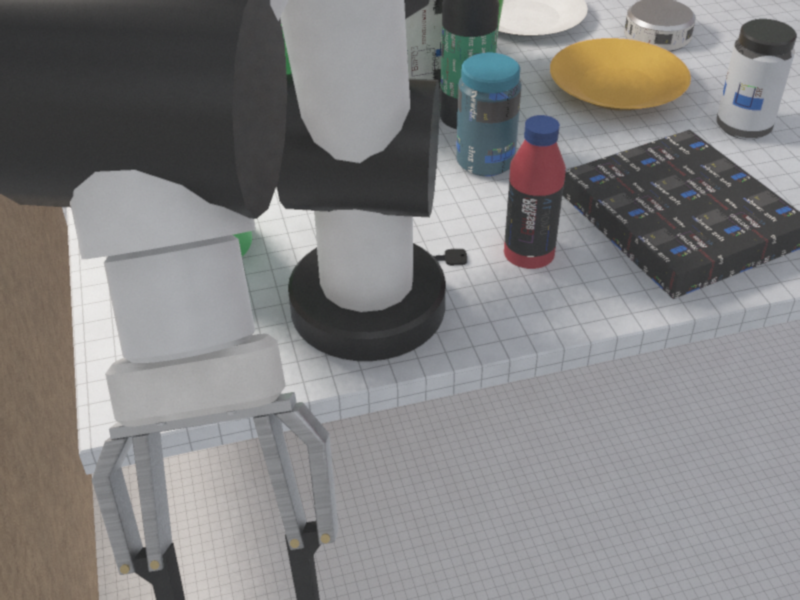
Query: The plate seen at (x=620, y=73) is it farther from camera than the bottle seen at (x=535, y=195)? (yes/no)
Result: Yes
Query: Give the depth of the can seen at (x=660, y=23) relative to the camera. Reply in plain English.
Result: The picture puts the can seen at (x=660, y=23) at a depth of 1.217 m.
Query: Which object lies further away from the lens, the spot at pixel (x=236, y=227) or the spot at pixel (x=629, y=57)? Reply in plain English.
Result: Between the spot at pixel (x=629, y=57) and the spot at pixel (x=236, y=227), the one that lies farther from the camera is the spot at pixel (x=629, y=57).
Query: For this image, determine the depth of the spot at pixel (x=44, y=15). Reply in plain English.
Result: From the lens, the spot at pixel (x=44, y=15) is about 0.417 m away.
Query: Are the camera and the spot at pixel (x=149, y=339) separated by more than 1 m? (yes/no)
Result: No
